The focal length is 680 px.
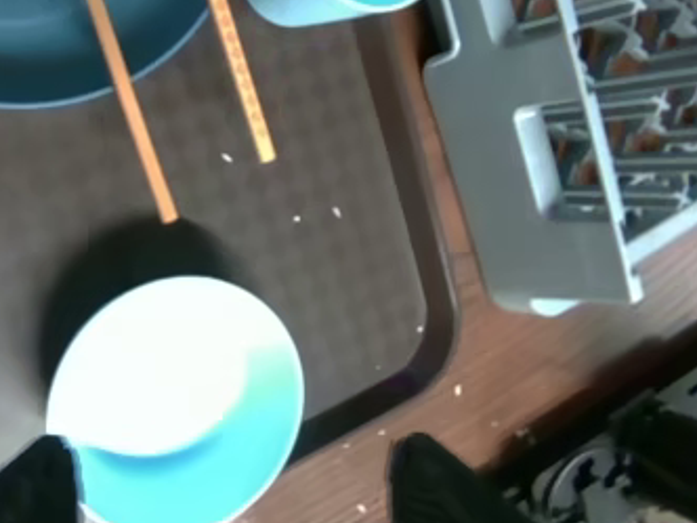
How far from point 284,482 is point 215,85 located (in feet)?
0.732

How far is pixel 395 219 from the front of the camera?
0.406 metres

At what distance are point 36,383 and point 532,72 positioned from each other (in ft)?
0.937

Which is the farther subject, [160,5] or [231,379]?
[231,379]

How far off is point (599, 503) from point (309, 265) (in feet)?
0.846

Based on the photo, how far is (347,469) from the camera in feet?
1.358

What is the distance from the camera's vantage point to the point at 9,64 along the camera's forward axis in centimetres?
27.8

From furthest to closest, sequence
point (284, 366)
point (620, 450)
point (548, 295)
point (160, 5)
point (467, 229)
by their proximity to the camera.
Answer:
point (620, 450)
point (467, 229)
point (548, 295)
point (284, 366)
point (160, 5)

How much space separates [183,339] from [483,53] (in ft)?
0.705

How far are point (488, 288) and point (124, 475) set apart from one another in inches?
9.74

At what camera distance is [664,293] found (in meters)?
0.546

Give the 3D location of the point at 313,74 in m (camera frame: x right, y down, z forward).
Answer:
(-0.020, -0.101, 0.369)

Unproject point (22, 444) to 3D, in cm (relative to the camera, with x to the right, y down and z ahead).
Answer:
(-15.5, 8.8, 30.7)

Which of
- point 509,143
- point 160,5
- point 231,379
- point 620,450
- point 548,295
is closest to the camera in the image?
point 160,5

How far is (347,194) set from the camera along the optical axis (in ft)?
1.273

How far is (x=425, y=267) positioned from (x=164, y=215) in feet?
0.627

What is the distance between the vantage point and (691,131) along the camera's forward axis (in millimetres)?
490

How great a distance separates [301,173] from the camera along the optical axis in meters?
0.371

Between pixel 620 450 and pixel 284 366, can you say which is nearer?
pixel 284 366

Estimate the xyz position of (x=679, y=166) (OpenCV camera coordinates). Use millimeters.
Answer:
(194, -57, 444)

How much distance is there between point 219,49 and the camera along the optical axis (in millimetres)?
338

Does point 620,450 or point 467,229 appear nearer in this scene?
point 467,229

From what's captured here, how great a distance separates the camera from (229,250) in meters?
0.354
